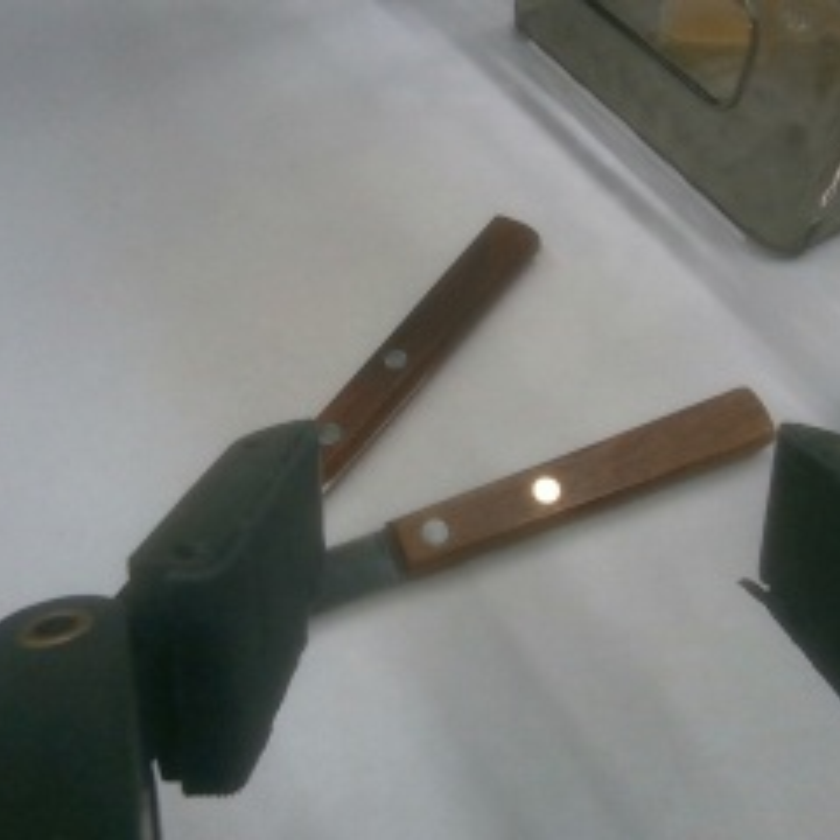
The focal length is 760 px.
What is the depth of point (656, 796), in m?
0.15
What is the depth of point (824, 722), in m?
0.16
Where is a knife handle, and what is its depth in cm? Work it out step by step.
Position in the image: (719, 428)
Endpoints: (402, 548), (766, 413)
Apparent size = √((766 − 402)² + (548 − 413)²) = 388 px
Real size ≈ 9.6 cm
Distance = focal length × real size / apparent size = 760 × 9.6 / 388 = 18.8 cm
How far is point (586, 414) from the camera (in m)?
0.20
